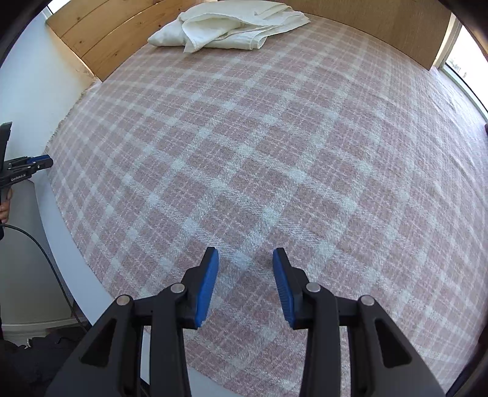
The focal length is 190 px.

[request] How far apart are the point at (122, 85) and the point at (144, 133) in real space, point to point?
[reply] Looks like 0.175 metres.
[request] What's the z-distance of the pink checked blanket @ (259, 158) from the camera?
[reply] 0.159 metres from the camera.
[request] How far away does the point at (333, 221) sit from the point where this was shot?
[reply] Roughly 0.135 metres from the viewpoint.
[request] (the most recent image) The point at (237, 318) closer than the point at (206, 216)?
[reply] yes
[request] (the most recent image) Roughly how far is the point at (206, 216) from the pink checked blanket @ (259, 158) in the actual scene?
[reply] Close to 0.067 metres.
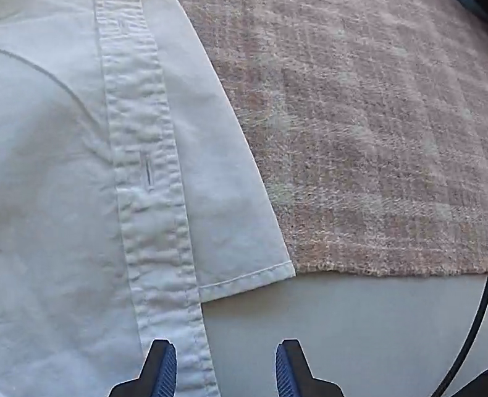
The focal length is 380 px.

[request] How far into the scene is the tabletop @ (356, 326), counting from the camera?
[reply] It's 0.165 metres away.
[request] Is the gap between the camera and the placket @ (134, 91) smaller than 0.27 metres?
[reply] yes
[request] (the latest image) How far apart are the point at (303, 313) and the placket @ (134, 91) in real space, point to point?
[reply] I get 0.128 metres.
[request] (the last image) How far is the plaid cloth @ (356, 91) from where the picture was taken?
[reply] 0.218 metres from the camera.
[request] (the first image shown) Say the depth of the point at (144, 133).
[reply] The depth is 0.191 metres.
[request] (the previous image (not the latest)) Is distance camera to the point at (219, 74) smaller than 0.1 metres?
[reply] no
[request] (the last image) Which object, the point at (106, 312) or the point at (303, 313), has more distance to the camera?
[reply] Probably the point at (303, 313).
